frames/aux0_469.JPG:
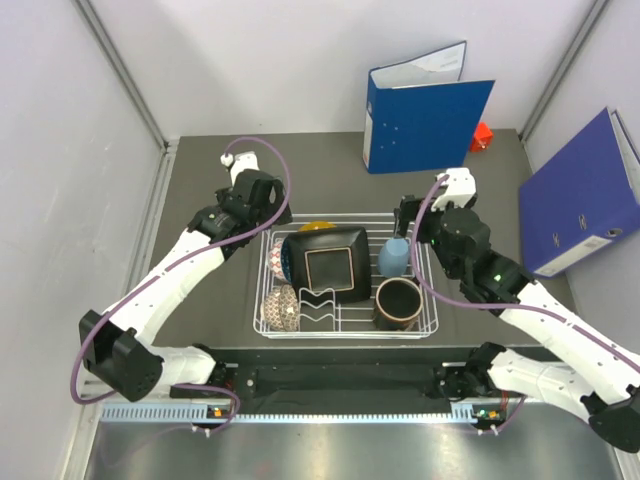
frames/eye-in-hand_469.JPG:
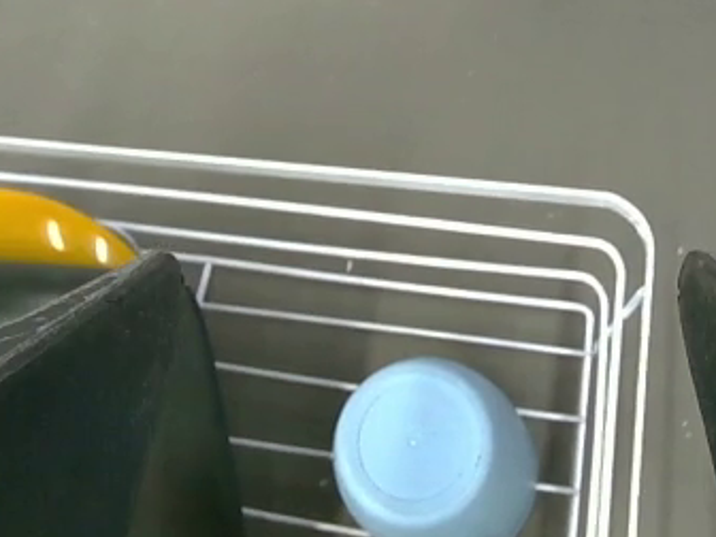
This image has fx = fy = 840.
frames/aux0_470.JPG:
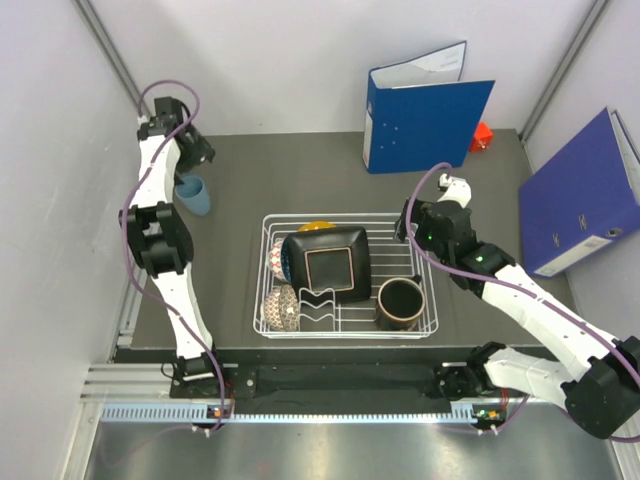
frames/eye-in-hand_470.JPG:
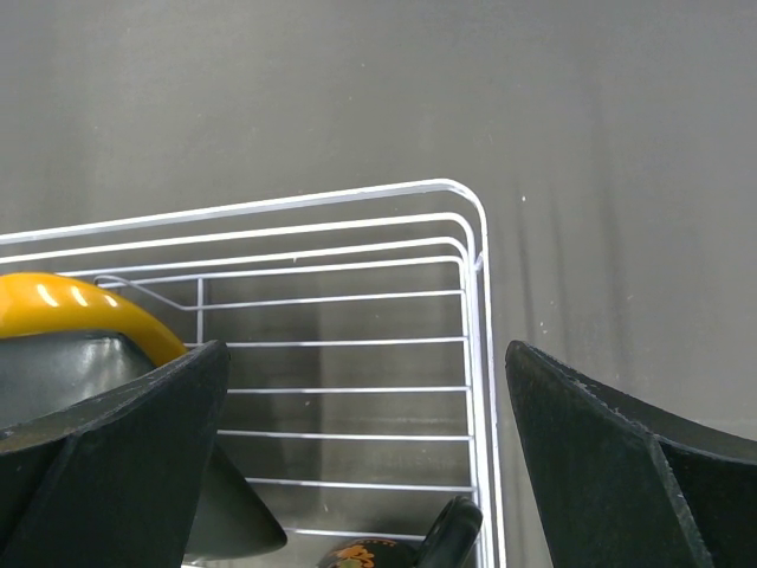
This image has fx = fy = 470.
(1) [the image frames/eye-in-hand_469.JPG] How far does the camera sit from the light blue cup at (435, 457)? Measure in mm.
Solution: 267
